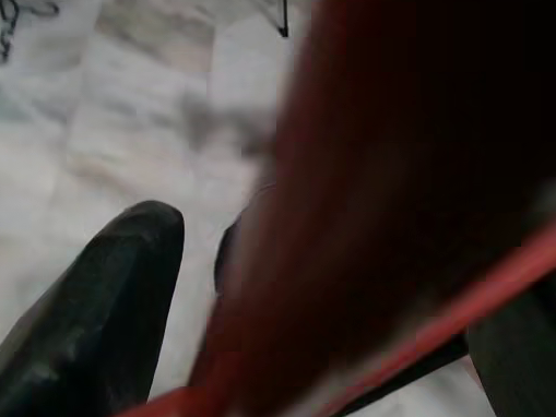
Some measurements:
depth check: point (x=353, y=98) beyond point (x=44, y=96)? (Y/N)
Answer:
N.
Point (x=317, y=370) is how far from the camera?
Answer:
It's about 0.063 meters away.
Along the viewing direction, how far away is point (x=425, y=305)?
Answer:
Its depth is about 0.062 meters.
